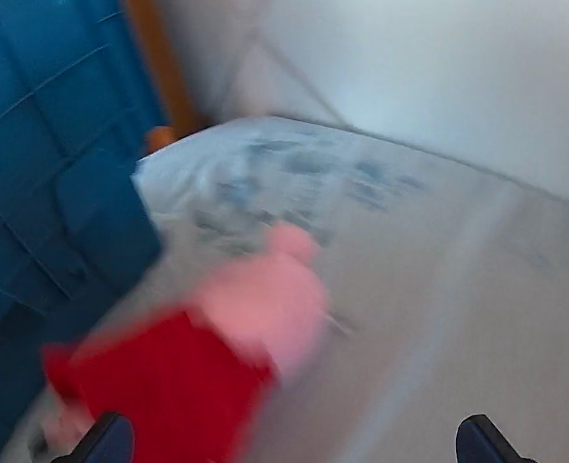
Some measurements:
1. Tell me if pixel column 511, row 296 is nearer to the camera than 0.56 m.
yes
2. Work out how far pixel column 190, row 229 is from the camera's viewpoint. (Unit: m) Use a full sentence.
From the viewpoint of this photo, pixel column 190, row 229 is 0.414 m away.
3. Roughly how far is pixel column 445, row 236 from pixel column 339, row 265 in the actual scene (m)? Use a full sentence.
The actual distance between pixel column 445, row 236 and pixel column 339, row 265 is close to 0.109 m.
